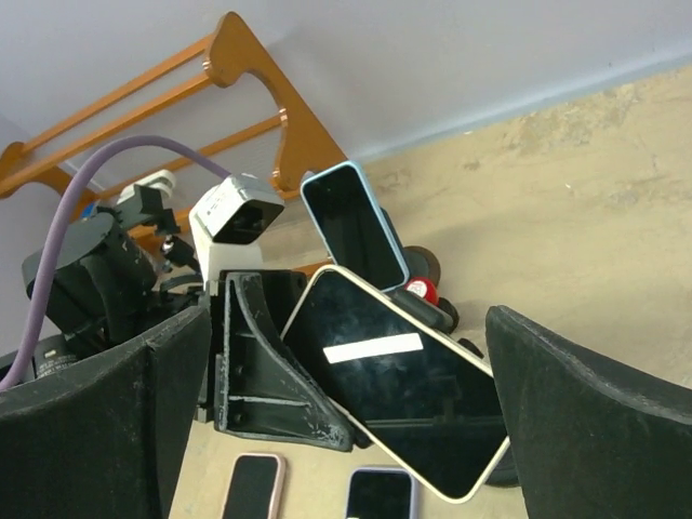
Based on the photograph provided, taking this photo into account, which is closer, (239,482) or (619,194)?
(619,194)

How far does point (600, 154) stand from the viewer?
1.793 ft

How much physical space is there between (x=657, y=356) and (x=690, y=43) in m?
0.404

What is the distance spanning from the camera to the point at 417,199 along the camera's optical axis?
661 mm

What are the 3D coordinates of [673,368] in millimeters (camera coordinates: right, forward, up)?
(283, 397, -94)

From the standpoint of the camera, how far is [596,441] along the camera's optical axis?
0.082 m

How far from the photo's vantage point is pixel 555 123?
1.984 feet

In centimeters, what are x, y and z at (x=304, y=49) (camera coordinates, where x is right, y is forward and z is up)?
(-5.5, 62.7, 27.9)

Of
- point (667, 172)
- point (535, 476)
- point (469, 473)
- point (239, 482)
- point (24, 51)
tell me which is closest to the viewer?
point (535, 476)

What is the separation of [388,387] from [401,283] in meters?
0.260

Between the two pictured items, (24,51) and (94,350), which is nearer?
(94,350)

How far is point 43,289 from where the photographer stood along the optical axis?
0.277m

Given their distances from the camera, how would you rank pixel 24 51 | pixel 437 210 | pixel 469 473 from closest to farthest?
pixel 469 473 < pixel 437 210 < pixel 24 51

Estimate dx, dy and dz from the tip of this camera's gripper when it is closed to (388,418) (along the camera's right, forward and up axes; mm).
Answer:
(24, 119, -74)

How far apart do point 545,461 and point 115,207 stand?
18.07 inches

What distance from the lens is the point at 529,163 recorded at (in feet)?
1.945

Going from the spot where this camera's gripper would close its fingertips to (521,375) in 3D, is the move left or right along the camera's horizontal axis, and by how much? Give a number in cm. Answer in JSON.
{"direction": "right", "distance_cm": 4.4}

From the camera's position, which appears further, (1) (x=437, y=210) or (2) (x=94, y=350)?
(1) (x=437, y=210)

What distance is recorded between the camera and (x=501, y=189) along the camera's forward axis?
59.4 centimetres

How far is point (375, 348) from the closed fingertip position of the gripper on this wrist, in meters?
0.134

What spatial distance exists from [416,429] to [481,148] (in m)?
0.484

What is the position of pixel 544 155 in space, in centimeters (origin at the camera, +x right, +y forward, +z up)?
(24.9, 58.6, 13.1)

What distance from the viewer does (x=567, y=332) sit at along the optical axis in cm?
46.0

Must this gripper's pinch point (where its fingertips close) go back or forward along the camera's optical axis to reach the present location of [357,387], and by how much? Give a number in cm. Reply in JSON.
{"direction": "forward", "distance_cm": 13.1}

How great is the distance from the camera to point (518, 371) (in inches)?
4.71

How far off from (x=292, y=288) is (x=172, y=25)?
1.564ft

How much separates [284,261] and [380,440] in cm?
49.1
